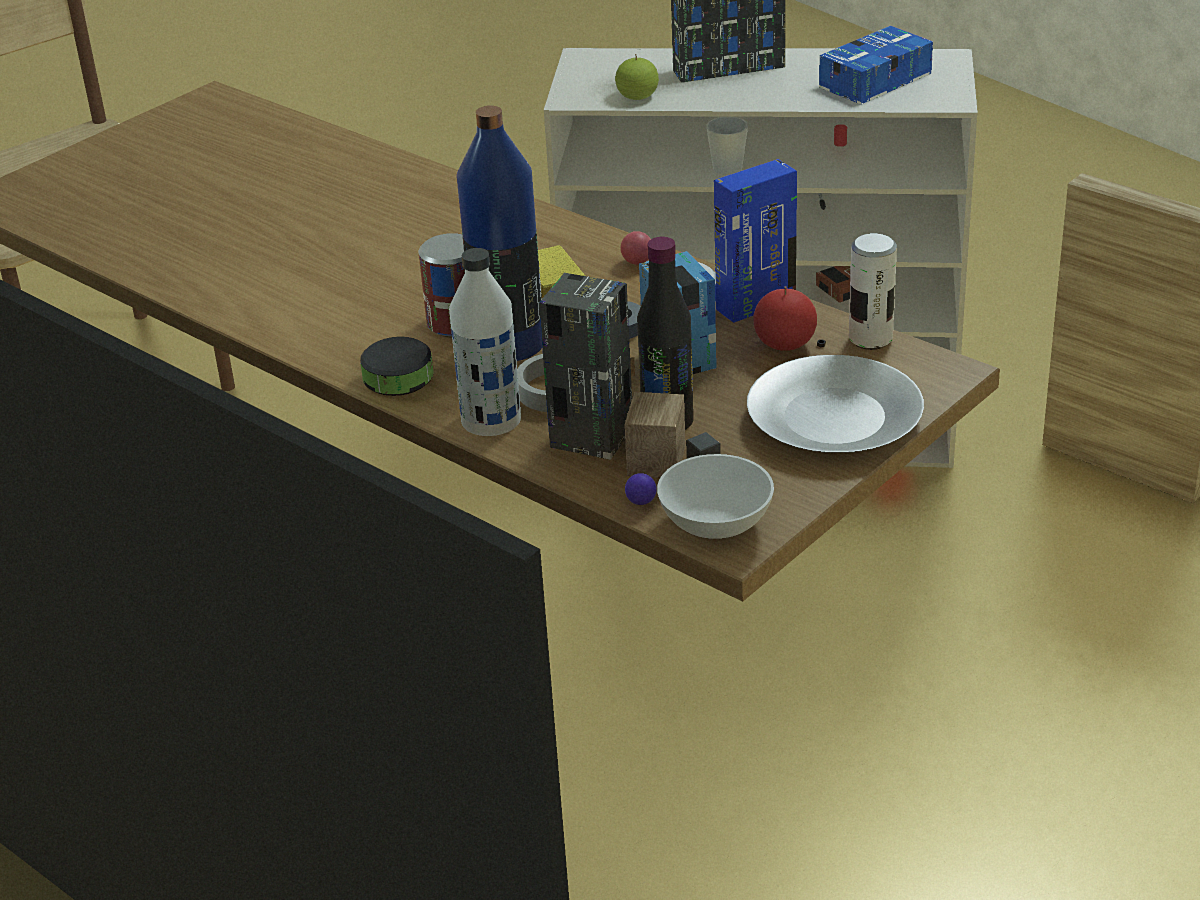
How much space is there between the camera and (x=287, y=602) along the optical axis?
6.587 feet

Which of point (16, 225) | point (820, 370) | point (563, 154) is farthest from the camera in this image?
point (563, 154)

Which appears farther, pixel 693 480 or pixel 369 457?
pixel 369 457

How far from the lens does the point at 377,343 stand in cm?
236.8

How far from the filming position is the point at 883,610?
331.7 cm

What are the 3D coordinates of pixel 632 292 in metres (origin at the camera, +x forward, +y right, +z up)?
(2.508, 0.041, 0.201)

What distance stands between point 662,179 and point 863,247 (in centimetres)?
113.8

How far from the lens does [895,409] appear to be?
224.6cm

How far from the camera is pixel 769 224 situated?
2.386 m

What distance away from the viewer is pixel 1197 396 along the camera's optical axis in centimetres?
339.9

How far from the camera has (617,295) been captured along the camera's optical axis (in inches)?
83.77

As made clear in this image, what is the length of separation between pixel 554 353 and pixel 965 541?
150.3cm

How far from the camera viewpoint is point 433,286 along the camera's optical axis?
2.399m

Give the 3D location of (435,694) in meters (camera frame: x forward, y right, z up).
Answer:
(1.896, -0.159, -0.236)

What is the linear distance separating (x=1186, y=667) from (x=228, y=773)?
5.335ft

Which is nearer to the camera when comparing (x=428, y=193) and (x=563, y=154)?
(x=428, y=193)

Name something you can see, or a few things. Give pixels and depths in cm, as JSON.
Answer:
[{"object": "box", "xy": [586, 364], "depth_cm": 214.4}]

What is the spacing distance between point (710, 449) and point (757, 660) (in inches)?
44.04
